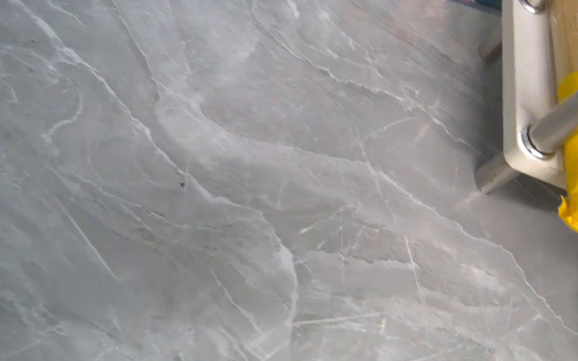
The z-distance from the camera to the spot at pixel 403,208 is 31.0 cm.
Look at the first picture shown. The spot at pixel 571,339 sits 28.9 cm from the camera.
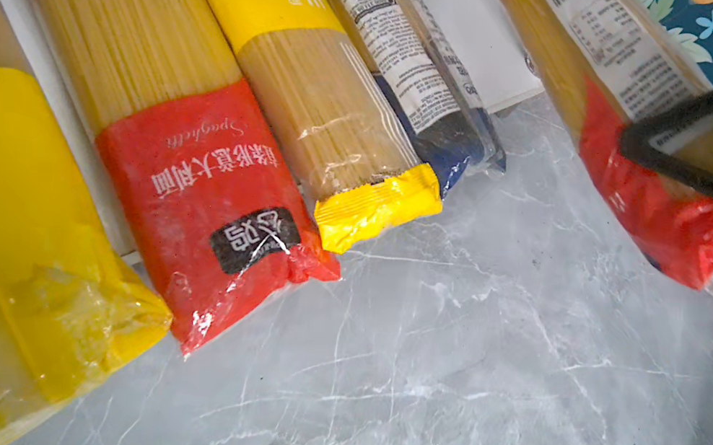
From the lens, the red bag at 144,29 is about 25.8 cm away.
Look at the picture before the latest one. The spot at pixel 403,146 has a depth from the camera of 33.7 cm.
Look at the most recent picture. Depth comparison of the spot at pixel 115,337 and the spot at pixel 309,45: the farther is the spot at pixel 309,45.
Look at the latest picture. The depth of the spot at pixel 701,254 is 21.6 cm.
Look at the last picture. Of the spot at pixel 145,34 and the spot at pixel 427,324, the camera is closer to the spot at pixel 145,34.
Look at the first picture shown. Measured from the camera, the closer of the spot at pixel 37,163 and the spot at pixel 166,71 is the spot at pixel 37,163.
